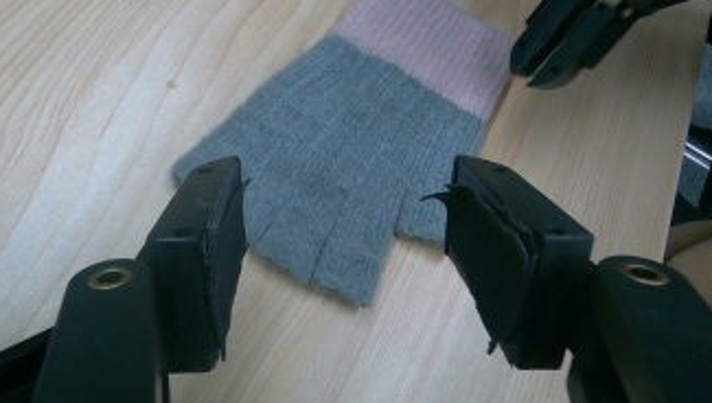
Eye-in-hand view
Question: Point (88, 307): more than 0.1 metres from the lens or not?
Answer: Nope

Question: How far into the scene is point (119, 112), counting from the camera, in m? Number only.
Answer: 0.191

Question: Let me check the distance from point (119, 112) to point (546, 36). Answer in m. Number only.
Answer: 0.180

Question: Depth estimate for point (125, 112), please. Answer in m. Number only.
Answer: 0.192

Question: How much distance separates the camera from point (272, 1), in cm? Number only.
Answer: 23.6

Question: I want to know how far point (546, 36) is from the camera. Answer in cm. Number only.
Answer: 20.2

